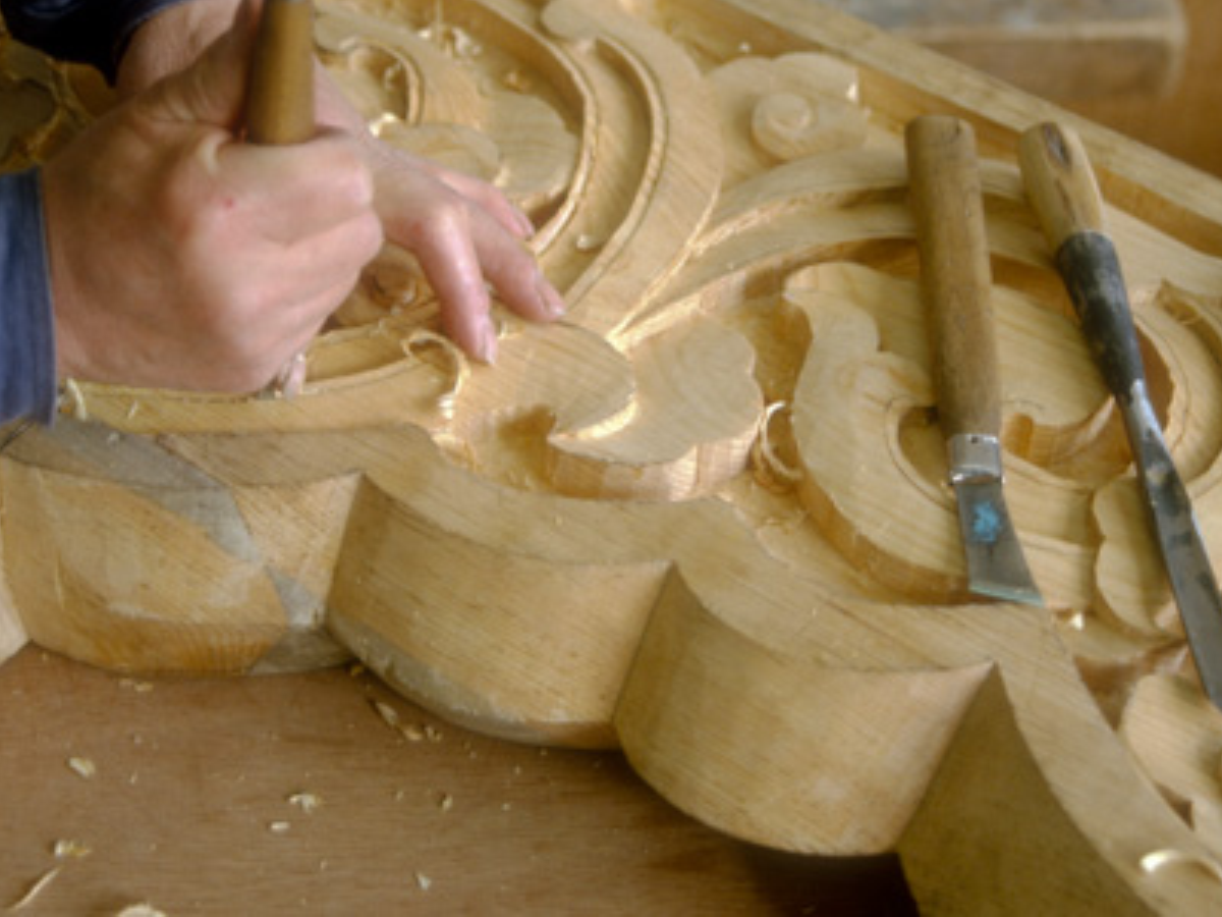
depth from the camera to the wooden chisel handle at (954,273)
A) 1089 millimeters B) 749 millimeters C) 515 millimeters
A)
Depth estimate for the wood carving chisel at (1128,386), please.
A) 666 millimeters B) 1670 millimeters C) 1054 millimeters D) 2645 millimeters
C)
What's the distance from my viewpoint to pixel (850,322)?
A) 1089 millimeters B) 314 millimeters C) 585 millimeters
A)
